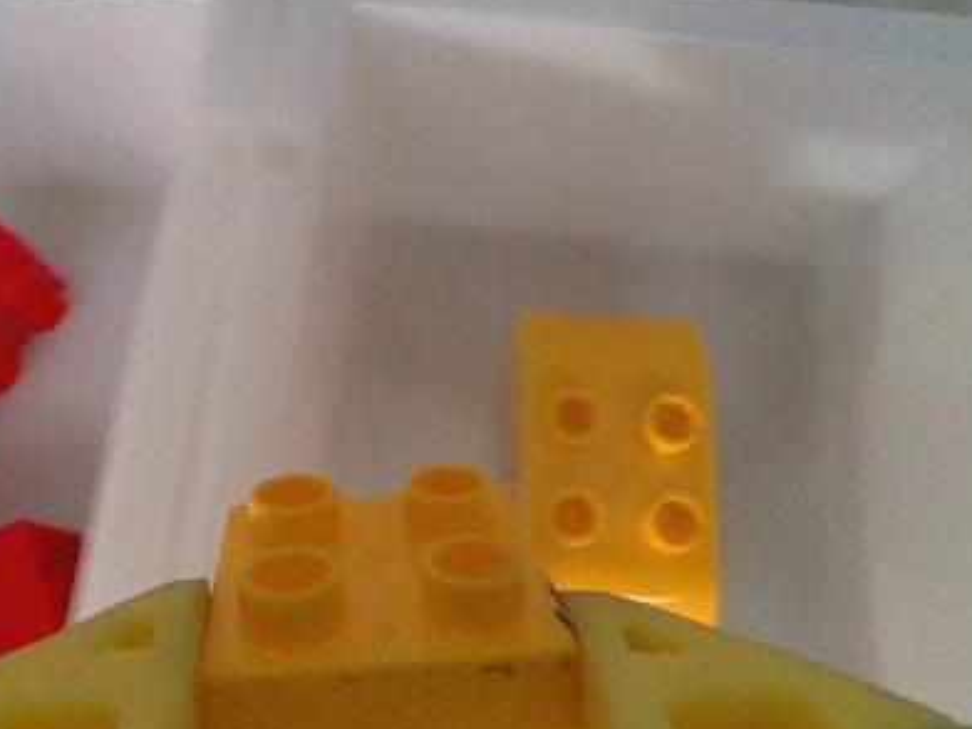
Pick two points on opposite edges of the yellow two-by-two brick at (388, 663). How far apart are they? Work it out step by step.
True span ~ 2.9 cm
Edges: (202, 663), (578, 663)
Span in the image = 578 - 202 = 376 px
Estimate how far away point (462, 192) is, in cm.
20.0
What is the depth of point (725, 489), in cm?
19.9
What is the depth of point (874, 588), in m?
0.167
